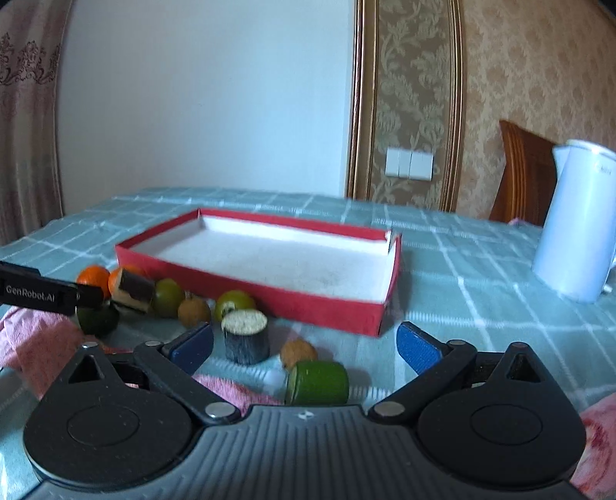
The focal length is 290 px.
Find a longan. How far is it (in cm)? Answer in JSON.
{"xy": [298, 353], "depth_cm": 18.4}
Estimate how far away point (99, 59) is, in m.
0.734
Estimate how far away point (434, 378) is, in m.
0.067
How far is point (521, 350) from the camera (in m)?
0.070
